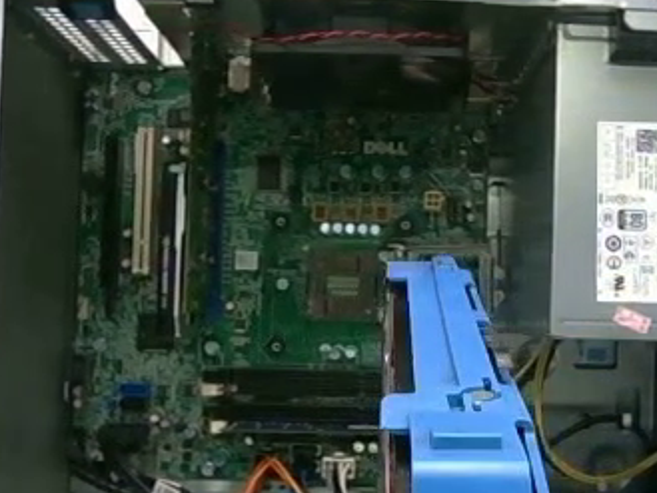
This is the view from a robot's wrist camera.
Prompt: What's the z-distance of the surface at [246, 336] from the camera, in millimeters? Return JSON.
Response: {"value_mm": 477}

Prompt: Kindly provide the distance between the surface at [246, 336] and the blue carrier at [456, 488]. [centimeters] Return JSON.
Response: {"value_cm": 38.1}

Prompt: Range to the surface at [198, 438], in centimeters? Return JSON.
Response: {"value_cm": 47.2}

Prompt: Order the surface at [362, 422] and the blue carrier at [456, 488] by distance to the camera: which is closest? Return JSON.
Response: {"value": "blue carrier at [456, 488]"}

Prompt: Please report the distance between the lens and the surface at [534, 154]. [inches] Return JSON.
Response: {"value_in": 15.0}

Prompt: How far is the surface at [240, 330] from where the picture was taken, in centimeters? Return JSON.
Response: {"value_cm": 47.7}

